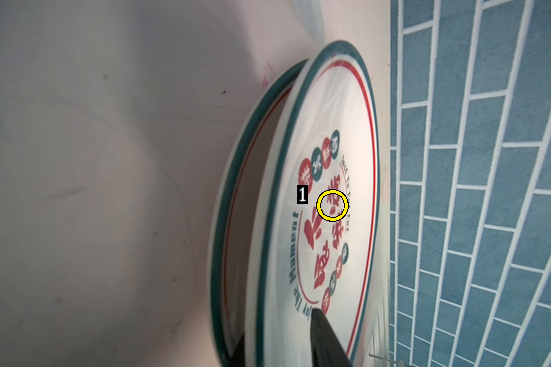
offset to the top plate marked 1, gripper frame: right: 3.8 cm, up: 0.9 cm, forward: 8.3 cm
